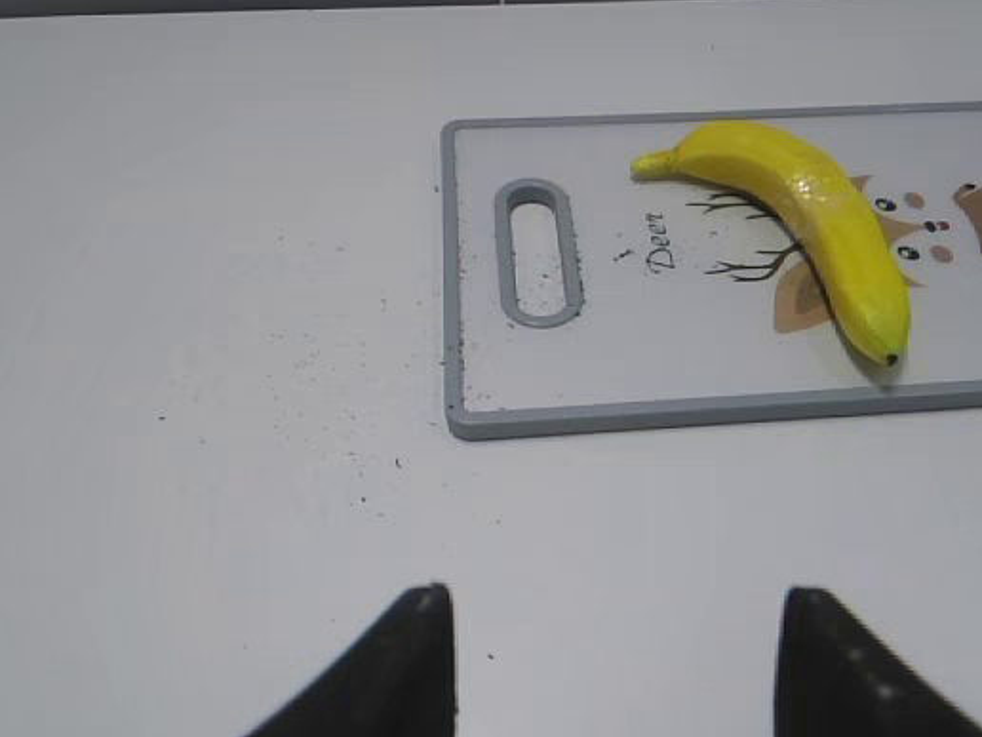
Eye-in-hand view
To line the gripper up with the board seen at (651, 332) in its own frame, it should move 2.1 cm to the right and 4.9 cm down.
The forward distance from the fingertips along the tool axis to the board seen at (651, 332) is 32.9 cm.
